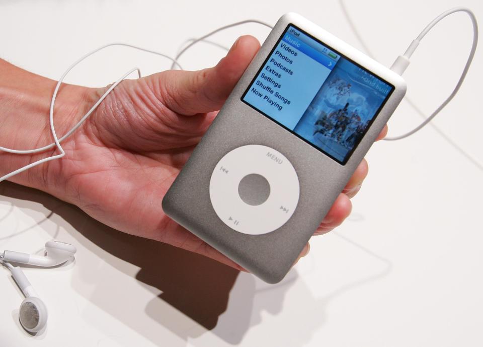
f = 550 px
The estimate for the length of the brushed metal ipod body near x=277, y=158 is 105 mm.
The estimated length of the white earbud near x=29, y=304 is 31 mm.
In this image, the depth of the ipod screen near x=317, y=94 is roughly 242 mm.
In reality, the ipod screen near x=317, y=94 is 54 mm wide.
